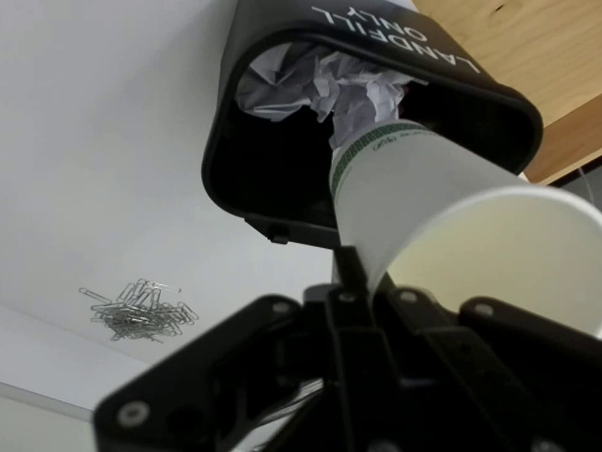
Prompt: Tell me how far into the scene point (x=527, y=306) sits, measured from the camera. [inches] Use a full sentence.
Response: Measured from the camera, point (x=527, y=306) is 7.4 in away.

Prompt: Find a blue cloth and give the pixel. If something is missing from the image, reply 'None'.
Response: None

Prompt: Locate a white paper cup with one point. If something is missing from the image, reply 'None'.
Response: (x=421, y=182)

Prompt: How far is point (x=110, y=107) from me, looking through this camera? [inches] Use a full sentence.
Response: Seen from the camera, point (x=110, y=107) lies at a depth of 15.9 in.

